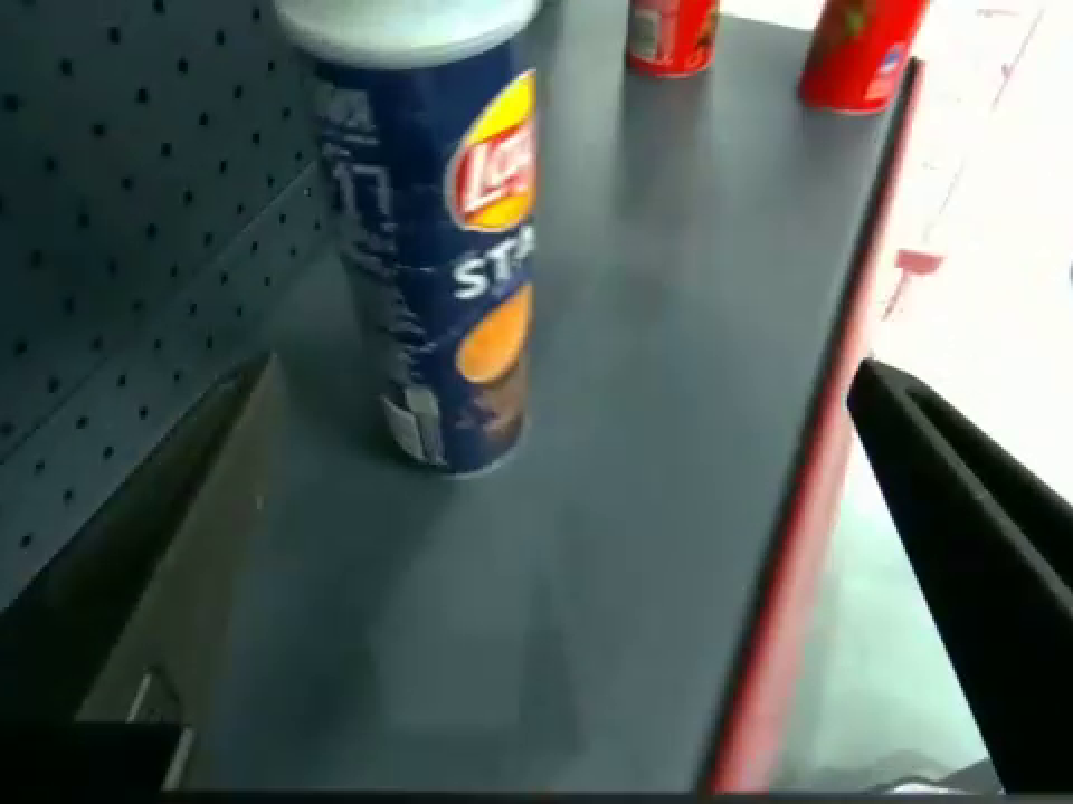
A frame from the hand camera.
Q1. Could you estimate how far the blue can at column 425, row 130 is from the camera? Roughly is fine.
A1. The distance from the camera to the blue can at column 425, row 130 is 20 centimetres.

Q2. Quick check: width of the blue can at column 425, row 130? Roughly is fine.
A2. The estimated width of the blue can at column 425, row 130 is 6 centimetres.

